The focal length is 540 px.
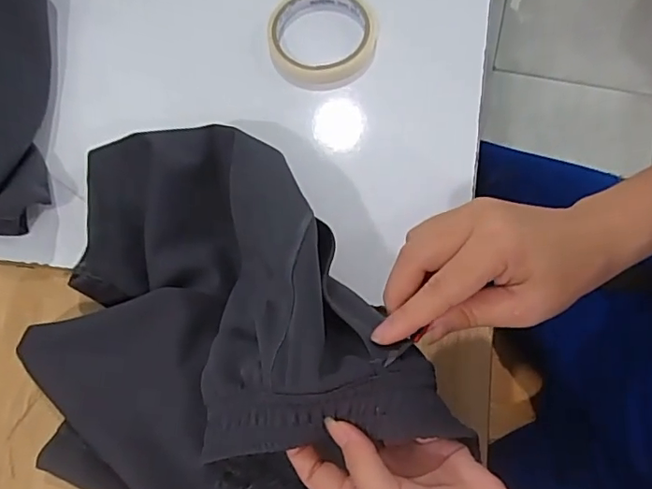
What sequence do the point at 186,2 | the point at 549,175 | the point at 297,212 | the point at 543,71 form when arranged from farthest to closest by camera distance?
the point at 186,2
the point at 543,71
the point at 549,175
the point at 297,212

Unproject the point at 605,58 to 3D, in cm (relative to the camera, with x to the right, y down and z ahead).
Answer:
(69.6, -45.8, 134.4)

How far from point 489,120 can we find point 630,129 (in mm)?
337

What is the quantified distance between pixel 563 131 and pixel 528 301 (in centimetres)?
118.5

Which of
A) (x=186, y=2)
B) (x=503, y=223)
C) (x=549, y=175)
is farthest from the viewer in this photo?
(x=186, y=2)

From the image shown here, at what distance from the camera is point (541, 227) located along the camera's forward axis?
28.2 cm

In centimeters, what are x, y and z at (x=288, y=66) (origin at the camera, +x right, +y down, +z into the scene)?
(-3.0, -14.9, 47.6)

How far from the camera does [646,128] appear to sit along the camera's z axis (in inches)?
50.50

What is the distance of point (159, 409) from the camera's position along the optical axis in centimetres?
37.3

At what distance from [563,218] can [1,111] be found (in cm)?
44.6

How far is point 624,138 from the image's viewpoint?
4.241 feet

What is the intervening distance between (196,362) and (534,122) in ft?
3.91

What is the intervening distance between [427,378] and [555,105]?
1.23 metres

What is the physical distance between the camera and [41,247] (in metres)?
0.46

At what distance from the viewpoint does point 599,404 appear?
396 millimetres

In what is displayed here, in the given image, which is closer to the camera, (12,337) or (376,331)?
(376,331)

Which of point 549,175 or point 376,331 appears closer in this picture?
point 376,331

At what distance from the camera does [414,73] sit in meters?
0.49

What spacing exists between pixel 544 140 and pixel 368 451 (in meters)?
1.23

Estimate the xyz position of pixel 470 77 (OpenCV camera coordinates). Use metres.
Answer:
(0.127, -0.144, 0.477)

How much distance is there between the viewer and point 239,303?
0.38 m

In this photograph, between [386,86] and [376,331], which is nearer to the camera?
[376,331]

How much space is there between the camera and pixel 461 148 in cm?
45.0
